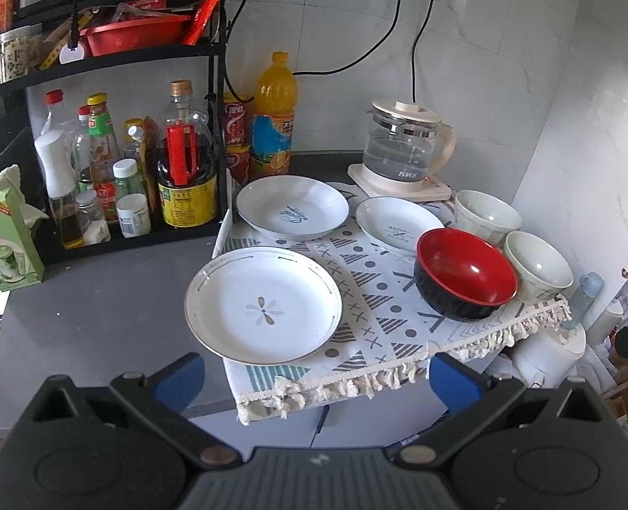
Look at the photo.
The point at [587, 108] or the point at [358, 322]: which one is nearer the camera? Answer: point at [358, 322]
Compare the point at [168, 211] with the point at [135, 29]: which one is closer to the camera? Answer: point at [135, 29]
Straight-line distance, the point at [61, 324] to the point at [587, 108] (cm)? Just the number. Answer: 147.8
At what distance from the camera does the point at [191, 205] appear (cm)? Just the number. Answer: 51.3
